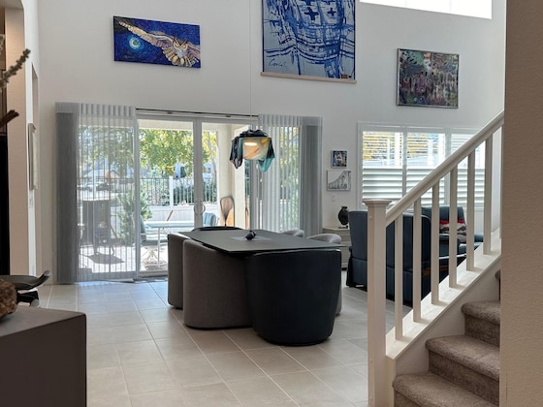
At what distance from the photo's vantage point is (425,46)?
30.2 feet

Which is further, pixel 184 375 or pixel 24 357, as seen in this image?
pixel 184 375

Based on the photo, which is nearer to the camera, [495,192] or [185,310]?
[185,310]

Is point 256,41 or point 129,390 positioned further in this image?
point 256,41

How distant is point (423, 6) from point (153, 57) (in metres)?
4.70

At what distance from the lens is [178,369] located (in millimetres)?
3833

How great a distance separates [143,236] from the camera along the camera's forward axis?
787 cm

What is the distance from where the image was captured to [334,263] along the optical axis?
4.42m

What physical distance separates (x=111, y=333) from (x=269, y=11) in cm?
553

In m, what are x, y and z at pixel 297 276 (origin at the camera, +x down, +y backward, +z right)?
(0.58, -4.28, 0.20)

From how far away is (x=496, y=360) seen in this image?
2677 millimetres

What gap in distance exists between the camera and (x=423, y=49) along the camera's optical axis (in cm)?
918

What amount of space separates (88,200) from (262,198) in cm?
249

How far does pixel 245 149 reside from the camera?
542 centimetres

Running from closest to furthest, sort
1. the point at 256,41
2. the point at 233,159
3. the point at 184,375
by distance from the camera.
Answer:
the point at 184,375
the point at 233,159
the point at 256,41

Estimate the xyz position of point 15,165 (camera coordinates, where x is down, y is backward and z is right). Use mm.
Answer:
(-342, -4934, -2288)

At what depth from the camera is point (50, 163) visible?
7373mm

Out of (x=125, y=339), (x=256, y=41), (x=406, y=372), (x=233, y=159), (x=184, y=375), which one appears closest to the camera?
(x=406, y=372)

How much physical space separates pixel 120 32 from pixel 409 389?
6.40 metres

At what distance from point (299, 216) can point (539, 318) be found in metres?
6.89

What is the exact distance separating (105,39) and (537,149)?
702 centimetres

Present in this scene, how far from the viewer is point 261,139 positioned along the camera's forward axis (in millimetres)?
5384

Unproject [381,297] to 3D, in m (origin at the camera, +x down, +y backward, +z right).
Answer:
(0.53, -3.07, 0.62)
